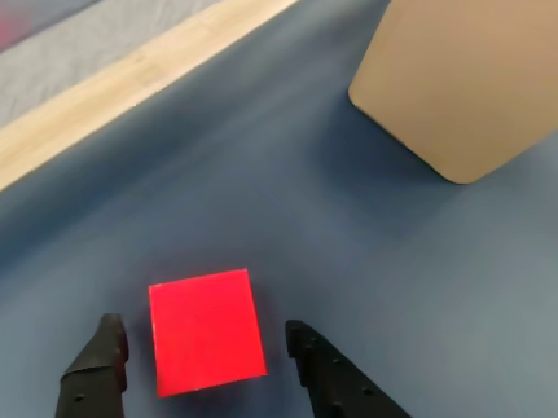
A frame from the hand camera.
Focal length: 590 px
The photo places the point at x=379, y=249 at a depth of 0.189 meters.
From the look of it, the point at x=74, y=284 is 0.167 meters from the camera.
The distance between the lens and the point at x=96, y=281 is 0.168 meters.
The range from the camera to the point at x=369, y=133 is 0.212 meters.
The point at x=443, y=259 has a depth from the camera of 0.190 meters.
